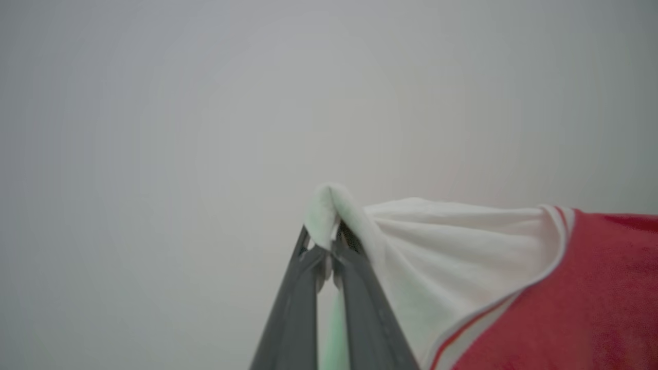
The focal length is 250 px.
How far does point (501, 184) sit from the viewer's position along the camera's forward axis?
0.287m

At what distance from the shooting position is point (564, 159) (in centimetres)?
28.0

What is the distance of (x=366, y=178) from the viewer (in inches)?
11.72

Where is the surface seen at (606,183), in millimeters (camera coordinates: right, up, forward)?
(322, -6, 279)

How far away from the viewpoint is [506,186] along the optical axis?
287 mm

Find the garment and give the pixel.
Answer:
(591, 293)

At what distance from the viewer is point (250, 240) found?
1.054ft

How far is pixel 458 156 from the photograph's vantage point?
29.7 cm

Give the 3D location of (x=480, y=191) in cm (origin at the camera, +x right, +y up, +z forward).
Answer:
(17.4, -1.5, 28.9)

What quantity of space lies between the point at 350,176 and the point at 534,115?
0.229 meters

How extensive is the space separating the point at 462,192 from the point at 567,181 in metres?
0.121

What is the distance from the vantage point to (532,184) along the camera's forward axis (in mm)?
285

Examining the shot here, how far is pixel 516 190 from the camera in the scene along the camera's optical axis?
28.7cm

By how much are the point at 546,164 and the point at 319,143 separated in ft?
0.856

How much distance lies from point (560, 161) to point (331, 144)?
0.262m
